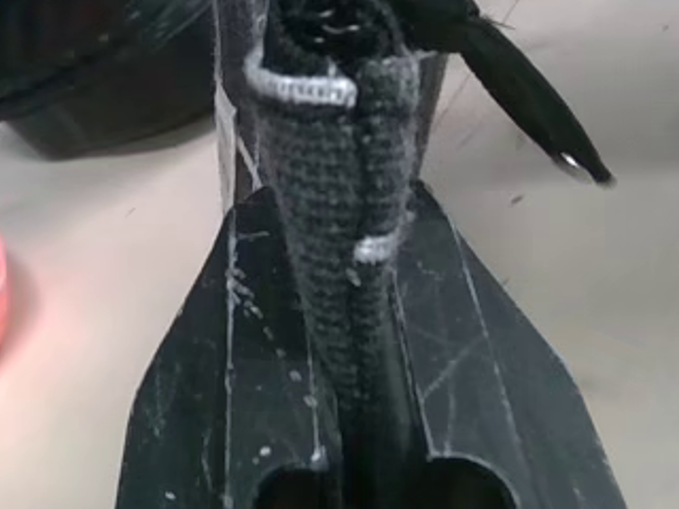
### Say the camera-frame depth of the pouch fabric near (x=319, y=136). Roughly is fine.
approximately 6 cm

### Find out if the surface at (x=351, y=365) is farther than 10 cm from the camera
nope

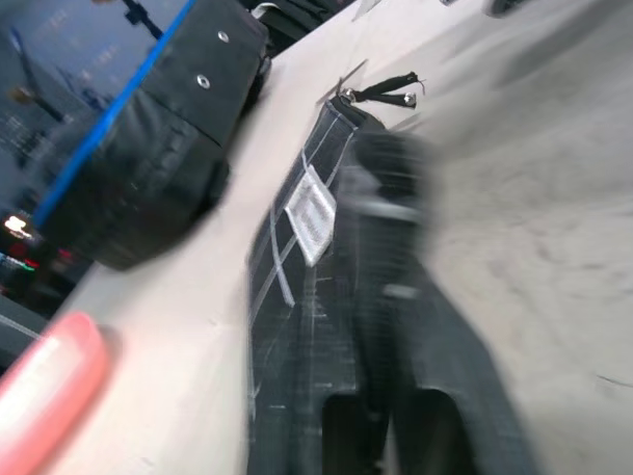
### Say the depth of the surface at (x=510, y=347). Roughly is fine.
approximately 13 cm

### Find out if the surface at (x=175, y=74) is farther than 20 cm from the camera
yep

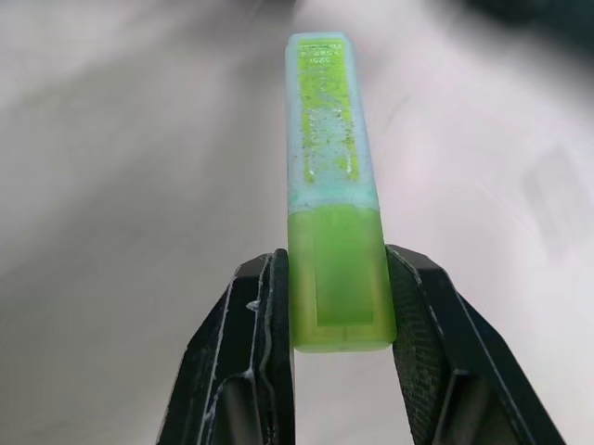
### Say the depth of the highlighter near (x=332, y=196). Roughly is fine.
approximately 9 cm

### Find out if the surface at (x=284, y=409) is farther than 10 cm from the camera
nope

